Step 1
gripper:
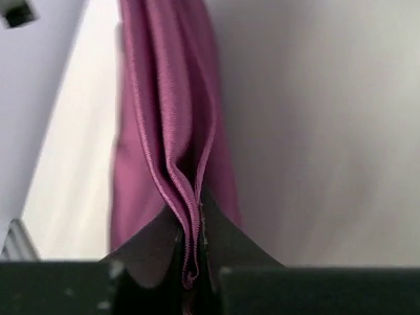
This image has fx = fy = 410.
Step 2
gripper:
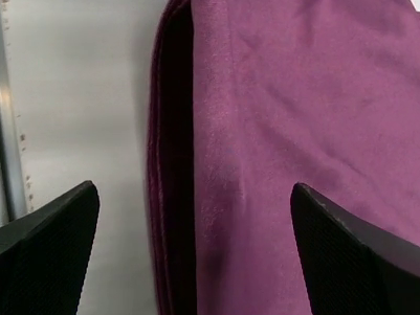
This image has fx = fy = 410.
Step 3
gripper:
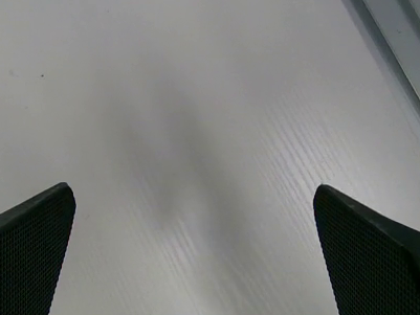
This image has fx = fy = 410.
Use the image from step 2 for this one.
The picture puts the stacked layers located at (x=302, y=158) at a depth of 21.6 centimeters.
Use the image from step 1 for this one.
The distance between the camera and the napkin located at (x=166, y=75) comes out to 13.3 centimeters.
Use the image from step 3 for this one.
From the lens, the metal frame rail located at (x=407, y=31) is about 29.1 centimeters away.
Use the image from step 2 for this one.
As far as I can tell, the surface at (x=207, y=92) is 15.1 centimeters from the camera.
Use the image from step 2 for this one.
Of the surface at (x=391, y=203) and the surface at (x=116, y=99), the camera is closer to the surface at (x=116, y=99).
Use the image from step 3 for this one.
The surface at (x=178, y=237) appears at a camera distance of 29.1 centimeters.
